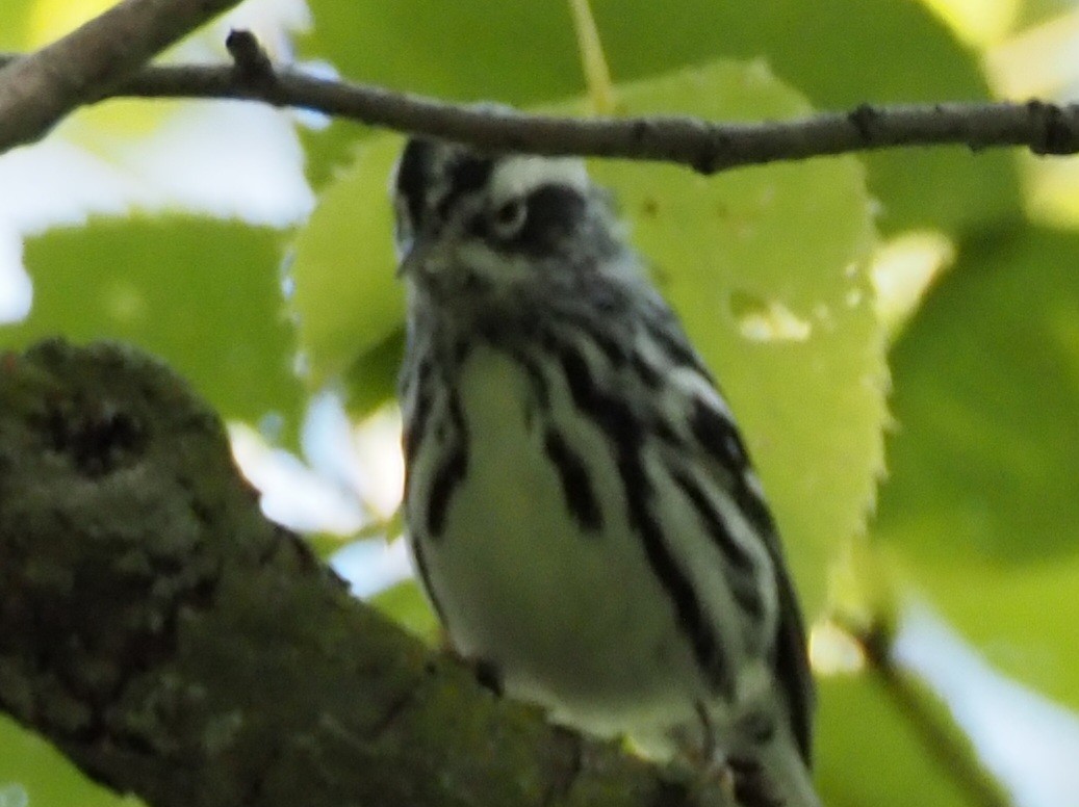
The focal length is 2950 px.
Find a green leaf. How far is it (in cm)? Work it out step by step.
Location: (707, 279)
Edges: (323, 201), (879, 347)
Size in the image = sqrt((879 - 323)^2 + (347 - 201)^2) = 575 px
Real size: about 6.8 cm
Depth = focal length * real size / size in the image = 2950 * 6.8 / 575 = 34.9 cm
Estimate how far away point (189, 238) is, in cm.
34.6
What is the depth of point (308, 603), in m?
0.286
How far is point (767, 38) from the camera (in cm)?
33.8
